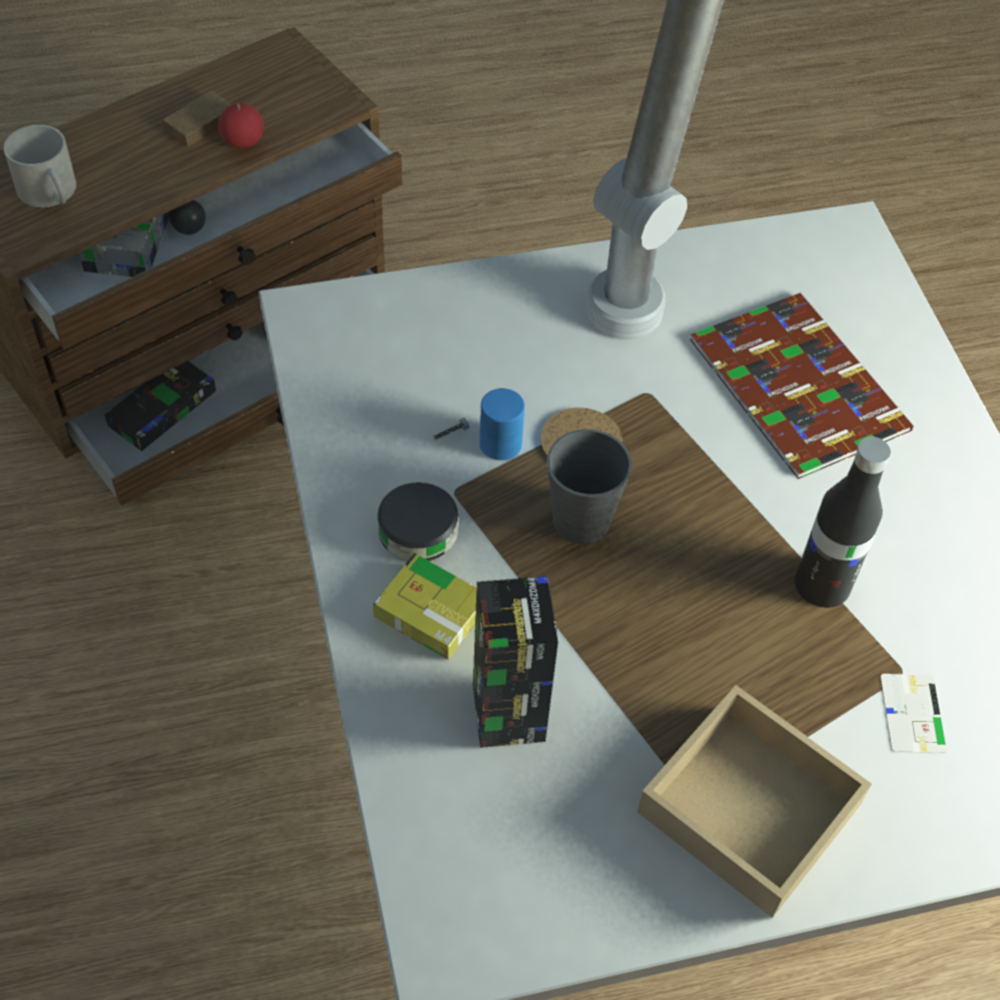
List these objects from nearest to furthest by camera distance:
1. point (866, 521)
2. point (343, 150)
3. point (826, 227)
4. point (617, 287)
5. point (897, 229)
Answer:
point (866, 521)
point (617, 287)
point (826, 227)
point (343, 150)
point (897, 229)

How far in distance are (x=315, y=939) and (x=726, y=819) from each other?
2.831 ft

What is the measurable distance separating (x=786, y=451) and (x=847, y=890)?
1.652 feet

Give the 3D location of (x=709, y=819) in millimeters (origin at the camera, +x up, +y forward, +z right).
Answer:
(-302, 1419, 198)

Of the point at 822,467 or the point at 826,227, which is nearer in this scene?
the point at 822,467

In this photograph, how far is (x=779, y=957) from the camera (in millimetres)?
2084

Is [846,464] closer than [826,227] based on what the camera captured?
Yes

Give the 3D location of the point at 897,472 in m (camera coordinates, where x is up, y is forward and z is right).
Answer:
(0.031, 1.673, 0.443)

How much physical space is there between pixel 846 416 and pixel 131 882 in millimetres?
1184

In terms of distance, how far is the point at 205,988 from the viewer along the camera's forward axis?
6.668ft

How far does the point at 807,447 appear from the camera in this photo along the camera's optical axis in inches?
66.01

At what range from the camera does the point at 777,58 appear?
10.603ft

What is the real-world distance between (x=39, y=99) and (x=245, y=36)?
45.6cm

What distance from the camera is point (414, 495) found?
1589mm

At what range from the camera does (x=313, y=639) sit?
2355 mm

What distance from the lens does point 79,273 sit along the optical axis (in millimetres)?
2310

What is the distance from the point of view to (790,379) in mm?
1734
